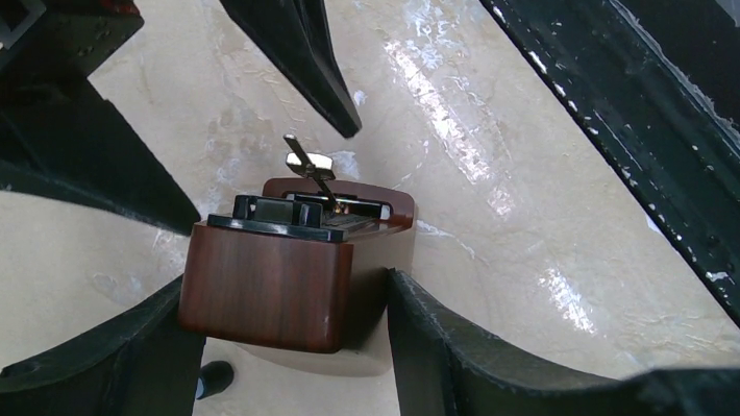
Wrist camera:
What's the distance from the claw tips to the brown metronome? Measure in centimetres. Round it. 5 centimeters
